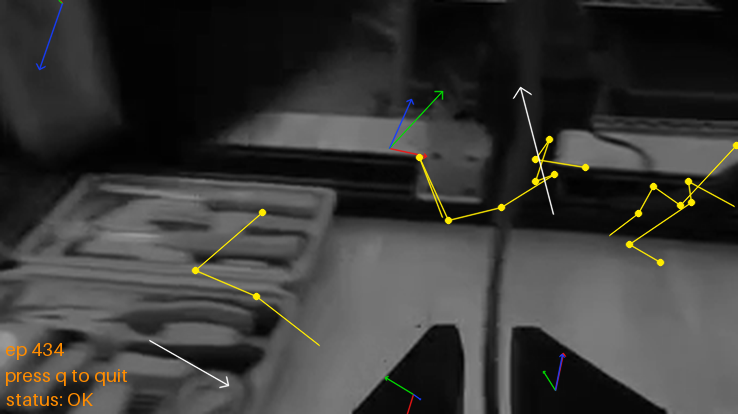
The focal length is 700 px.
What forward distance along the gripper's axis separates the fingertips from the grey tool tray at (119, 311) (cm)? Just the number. 29.1
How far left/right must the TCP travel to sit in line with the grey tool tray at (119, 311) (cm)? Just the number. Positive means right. -20.0
